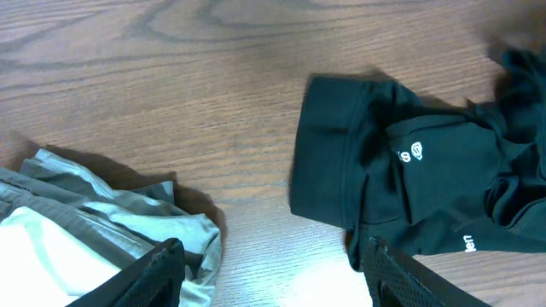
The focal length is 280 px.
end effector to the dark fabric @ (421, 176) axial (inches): 6.4
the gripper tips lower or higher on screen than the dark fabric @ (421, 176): lower
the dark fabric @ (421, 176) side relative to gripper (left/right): right
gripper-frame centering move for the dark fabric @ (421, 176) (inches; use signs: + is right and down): 5.7, 2.6
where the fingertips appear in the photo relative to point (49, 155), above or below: below
